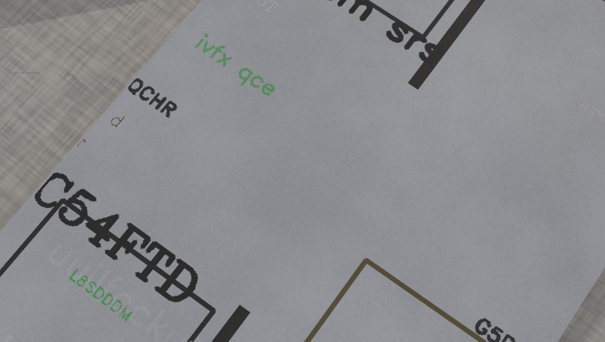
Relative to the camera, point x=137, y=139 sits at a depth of 11.5in.
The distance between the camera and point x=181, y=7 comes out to 12.7in.
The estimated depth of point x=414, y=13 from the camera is 12.1in.
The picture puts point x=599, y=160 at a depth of 11.5in.
